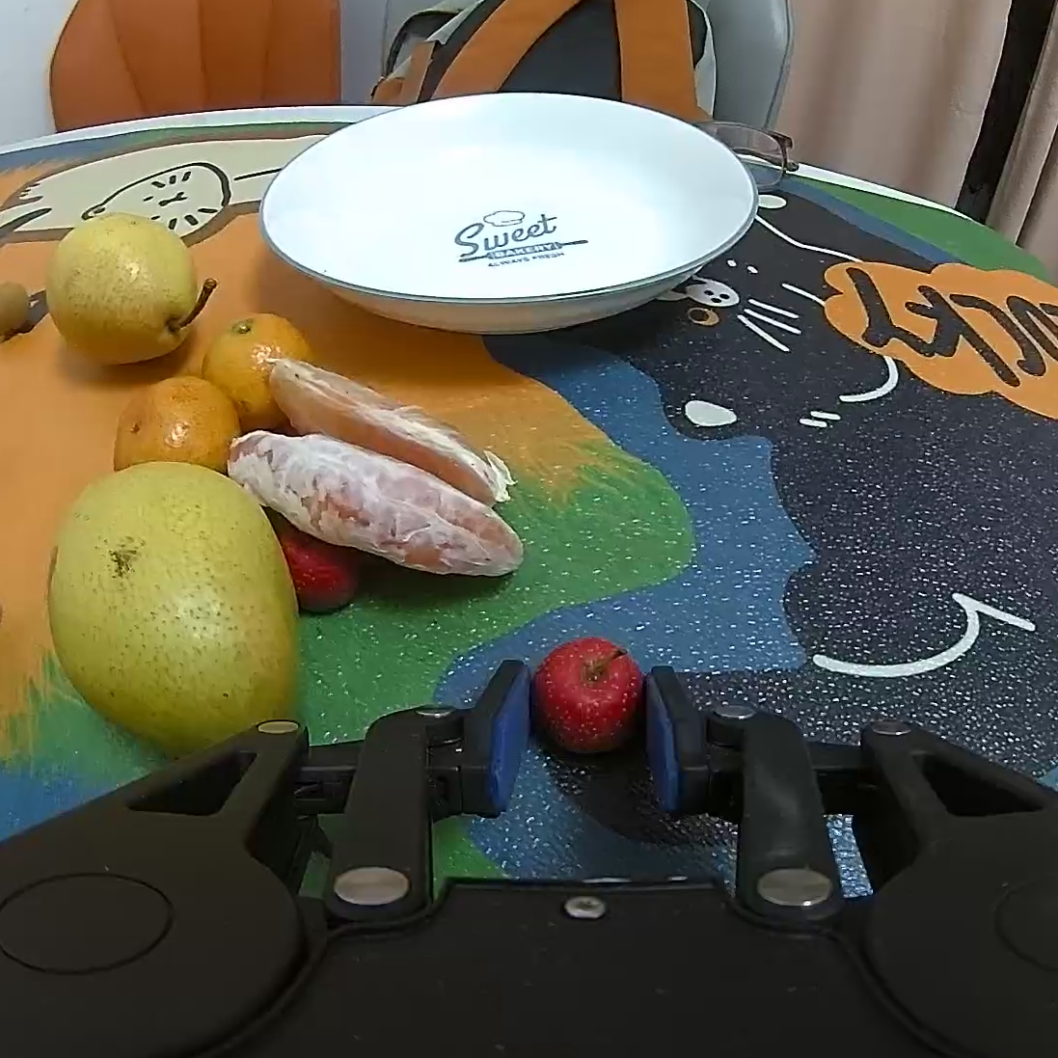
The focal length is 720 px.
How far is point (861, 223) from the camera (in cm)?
34.6
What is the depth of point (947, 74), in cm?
111.6
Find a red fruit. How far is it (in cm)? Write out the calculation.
Location: (588, 686)
Edges: (583, 753), (590, 637)
Size in the image = √((590 - 583)² + (753 - 637)²) = 116 px
Real size ≈ 2.4 cm
Depth = focal length · real size / size in the image = 720 · 2.4 / 116 = 14.9 cm
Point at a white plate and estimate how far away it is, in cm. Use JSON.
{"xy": [459, 211], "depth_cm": 31.7}
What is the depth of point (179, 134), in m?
0.435
